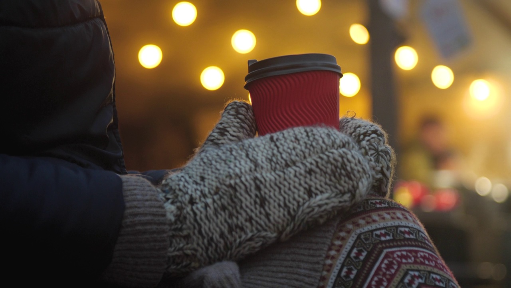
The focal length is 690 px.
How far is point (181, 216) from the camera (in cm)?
58.7
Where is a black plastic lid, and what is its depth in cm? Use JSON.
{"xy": [290, 65], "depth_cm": 65.1}
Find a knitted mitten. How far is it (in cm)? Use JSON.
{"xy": [257, 189], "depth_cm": 59.4}
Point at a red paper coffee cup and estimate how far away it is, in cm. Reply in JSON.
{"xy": [294, 91], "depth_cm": 65.7}
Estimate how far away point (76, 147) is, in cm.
63.4
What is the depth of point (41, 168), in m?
0.567
